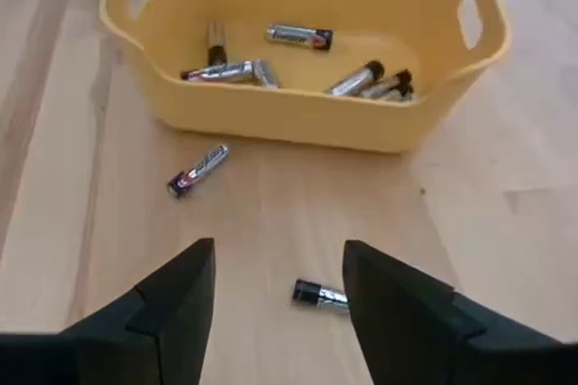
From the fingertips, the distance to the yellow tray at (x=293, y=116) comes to one hundred twenty-five millimetres.
